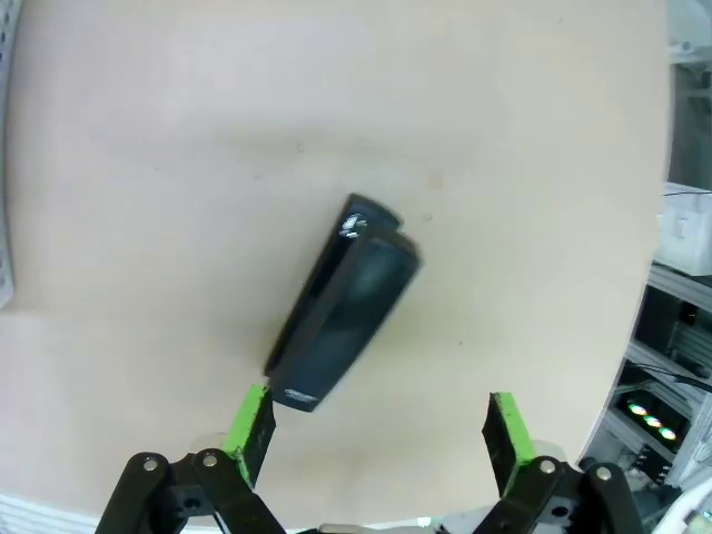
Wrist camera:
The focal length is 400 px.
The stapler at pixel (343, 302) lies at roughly 173 millimetres from the camera.
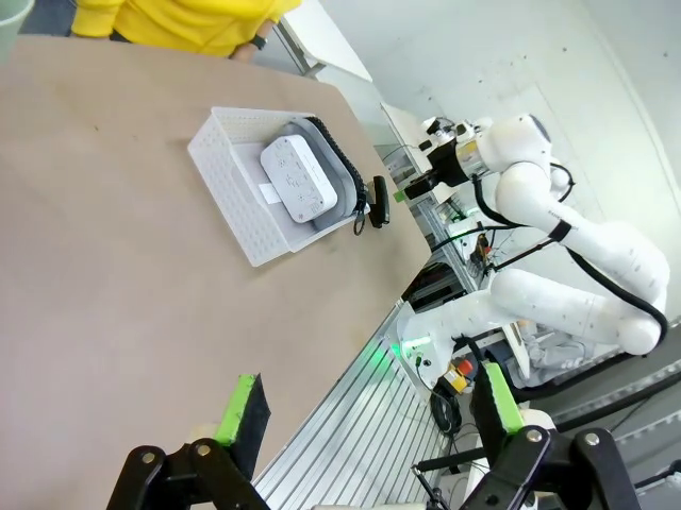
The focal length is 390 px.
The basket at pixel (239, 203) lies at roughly 473 millimetres from the camera.
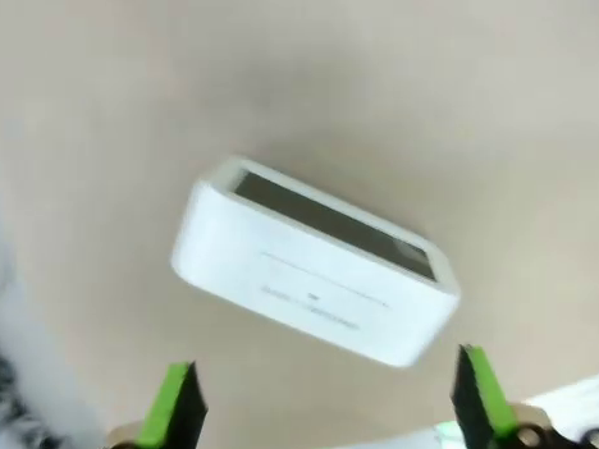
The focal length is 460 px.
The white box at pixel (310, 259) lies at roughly 203 millimetres from the camera.
